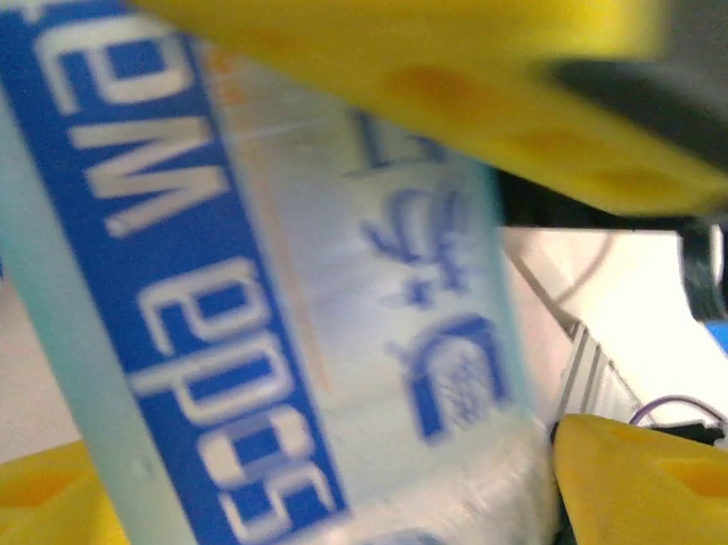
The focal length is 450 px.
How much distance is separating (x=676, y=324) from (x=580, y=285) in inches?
4.97

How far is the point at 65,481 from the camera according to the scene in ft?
0.233

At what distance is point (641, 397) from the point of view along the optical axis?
2.105ft

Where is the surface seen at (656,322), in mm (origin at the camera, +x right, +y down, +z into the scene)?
(394, 67, 596)

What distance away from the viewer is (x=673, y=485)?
6.3cm

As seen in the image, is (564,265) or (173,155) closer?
(173,155)

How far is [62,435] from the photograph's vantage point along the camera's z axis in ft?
0.690

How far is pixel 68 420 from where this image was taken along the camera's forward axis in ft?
0.704

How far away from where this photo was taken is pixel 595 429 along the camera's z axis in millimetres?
81

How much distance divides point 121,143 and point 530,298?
58.5 centimetres

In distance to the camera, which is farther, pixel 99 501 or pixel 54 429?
pixel 54 429

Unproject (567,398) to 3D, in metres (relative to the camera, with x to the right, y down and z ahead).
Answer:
(0.237, 0.147, 0.517)

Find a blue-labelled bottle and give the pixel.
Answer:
(284, 341)

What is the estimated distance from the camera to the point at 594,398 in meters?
0.558

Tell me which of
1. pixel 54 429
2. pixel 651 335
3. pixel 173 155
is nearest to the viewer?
pixel 173 155

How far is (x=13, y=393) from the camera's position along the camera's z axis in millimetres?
207

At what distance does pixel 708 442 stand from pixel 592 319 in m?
0.338

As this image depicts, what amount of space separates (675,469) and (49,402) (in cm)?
24.8
